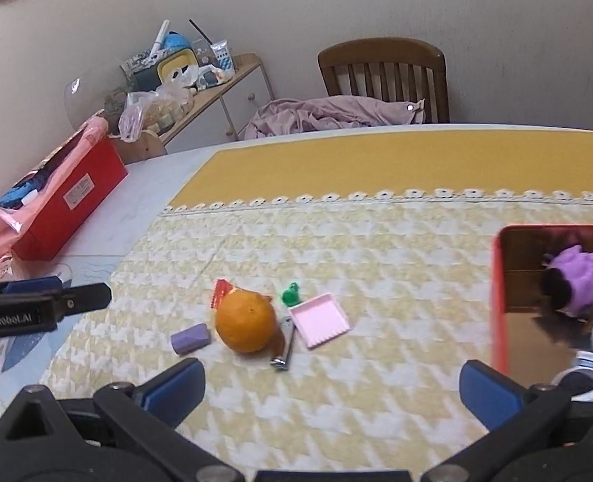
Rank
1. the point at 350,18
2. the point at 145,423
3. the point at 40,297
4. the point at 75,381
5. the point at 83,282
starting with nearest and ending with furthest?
the point at 145,423, the point at 40,297, the point at 75,381, the point at 83,282, the point at 350,18

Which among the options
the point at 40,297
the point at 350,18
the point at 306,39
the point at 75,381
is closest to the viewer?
the point at 40,297

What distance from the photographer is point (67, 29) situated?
2.797ft

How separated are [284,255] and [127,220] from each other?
358 millimetres

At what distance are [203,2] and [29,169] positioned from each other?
0.803 metres

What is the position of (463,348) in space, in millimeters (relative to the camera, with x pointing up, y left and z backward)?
(-82, -128, -277)

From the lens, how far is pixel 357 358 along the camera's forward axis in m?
0.302

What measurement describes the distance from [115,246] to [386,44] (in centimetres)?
89.7

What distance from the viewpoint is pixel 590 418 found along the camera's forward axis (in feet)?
0.207

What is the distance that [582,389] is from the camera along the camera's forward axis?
0.184 m

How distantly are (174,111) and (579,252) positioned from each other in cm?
91.0

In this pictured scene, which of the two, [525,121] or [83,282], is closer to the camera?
[83,282]

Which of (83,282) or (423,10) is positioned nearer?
(83,282)

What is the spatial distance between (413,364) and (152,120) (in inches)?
32.26

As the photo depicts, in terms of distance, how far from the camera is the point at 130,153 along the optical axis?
852mm

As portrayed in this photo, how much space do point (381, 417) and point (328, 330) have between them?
0.308ft

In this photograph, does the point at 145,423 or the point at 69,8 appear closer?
the point at 145,423

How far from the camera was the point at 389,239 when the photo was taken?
15.65 inches

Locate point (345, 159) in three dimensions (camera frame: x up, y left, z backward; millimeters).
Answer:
(117, -69, -552)

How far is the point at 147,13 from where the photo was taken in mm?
1159

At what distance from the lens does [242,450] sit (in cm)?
26.7

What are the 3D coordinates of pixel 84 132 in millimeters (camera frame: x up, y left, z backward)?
(233, 447, -719)

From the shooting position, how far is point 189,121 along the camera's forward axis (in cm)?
93.2
